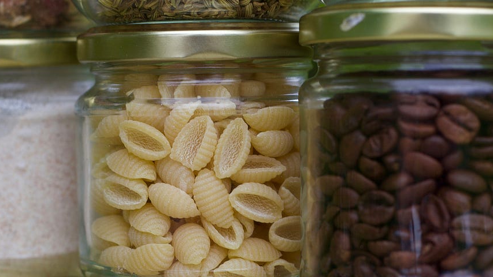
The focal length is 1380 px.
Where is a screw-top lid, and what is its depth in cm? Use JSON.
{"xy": [191, 42], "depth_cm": 41.9}
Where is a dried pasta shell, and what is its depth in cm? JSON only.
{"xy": [232, 149], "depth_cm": 42.1}
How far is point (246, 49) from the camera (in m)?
0.42
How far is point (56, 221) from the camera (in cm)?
48.8
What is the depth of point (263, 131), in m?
0.42
